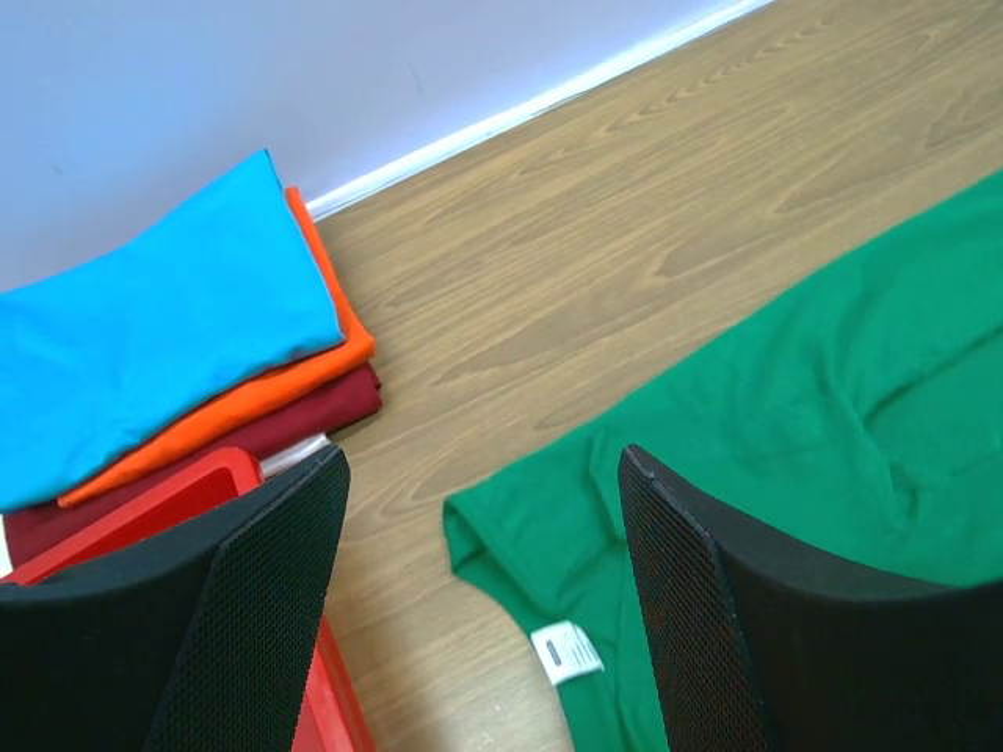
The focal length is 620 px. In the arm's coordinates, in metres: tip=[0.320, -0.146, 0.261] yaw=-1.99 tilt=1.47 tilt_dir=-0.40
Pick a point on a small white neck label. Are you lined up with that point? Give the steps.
Small white neck label: at (566, 650)
Spot straight below the gripper: (580, 648)
Error right in the picture ≈ -0.009 m
Error up in the picture ≈ -0.001 m
Picture right, in the arm's axes = (cos(yaw), sin(yaw)) = (cos(-1.99), sin(-1.99)) = (-0.407, -0.913)
Picture up, in the arm's axes = (-sin(yaw), cos(yaw)) = (0.913, -0.407)
Move = error right × picture right + error up × picture up = -0.009 × (-0.407, -0.913) + (-0.001) × (0.913, -0.407) = (0.003, 0.009) m
Target = tip + move = (0.320, -0.146) + (0.003, 0.009) = (0.323, -0.137) m
Length of the move = √(0.003² + 0.009²) = 0.009 m
Lined up (within 0.02 m)? 0.009 < 0.02, so yes
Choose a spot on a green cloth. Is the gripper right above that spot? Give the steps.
Green cloth: at (840, 415)
Spot straight below the gripper: (580, 648)
Error right in the picture ≈ 0.172 m
Error up in the picture ≈ 0.126 m
Picture right, in the arm's axes = (cos(yaw), sin(yaw)) = (cos(-1.99), sin(-1.99)) = (-0.407, -0.913)
Picture up, in the arm's axes = (-sin(yaw), cos(yaw)) = (0.913, -0.407)
Move = error right × picture right + error up × picture up = 0.172 × (-0.407, -0.913) + 0.126 × (0.913, -0.407) = (0.045, -0.208) m
Target = tip + move = (0.320, -0.146) + (0.045, -0.208) = (0.365, -0.354) m
Length of the move = √(0.045² + (-0.208)²) = 0.213 m
Lined up (within 0.02 m)? 0.213 ≥ 0.02, so no
